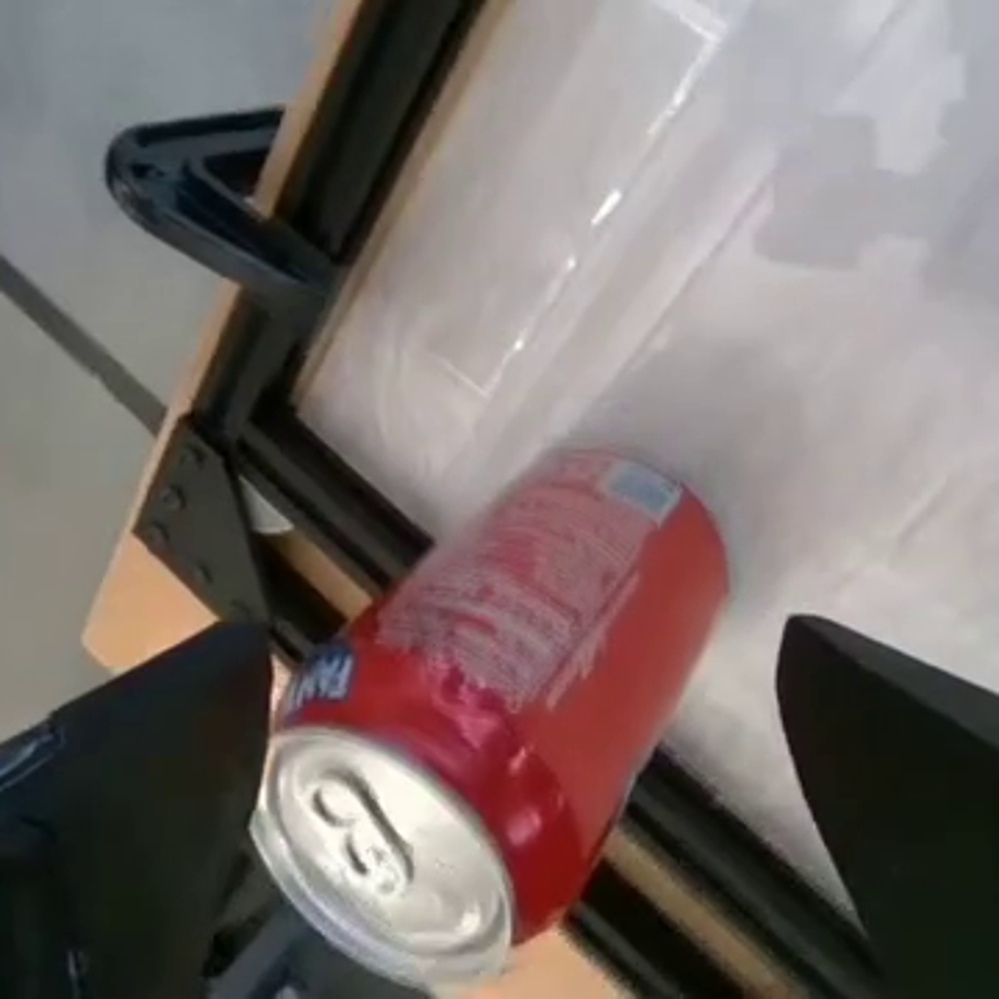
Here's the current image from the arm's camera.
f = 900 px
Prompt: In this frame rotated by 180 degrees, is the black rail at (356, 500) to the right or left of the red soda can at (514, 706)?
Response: Right

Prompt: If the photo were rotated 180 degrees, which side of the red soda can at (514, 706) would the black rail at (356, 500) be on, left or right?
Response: Right

